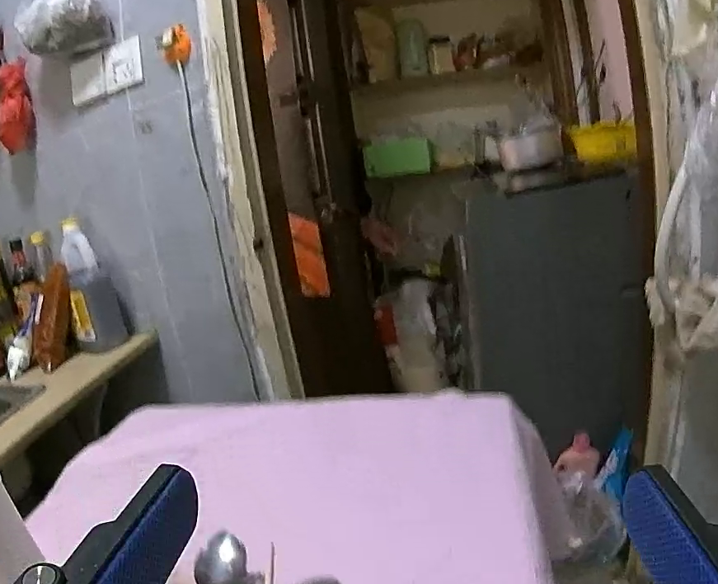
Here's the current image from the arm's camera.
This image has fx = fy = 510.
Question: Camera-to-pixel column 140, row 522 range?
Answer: About 82 millimetres from the camera.

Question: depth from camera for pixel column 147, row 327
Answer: Its depth is about 935 millimetres.

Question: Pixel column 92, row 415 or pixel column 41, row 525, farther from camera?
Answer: Pixel column 92, row 415 is more distant.

